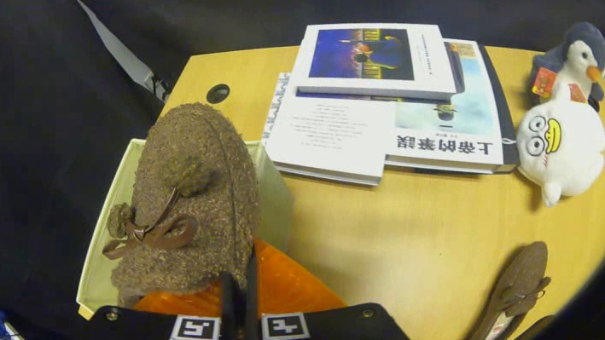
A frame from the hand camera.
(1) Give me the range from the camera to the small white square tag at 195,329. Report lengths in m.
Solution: 0.065
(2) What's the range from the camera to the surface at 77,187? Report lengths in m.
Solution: 0.674
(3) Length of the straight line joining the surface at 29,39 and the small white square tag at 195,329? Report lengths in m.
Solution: 0.883
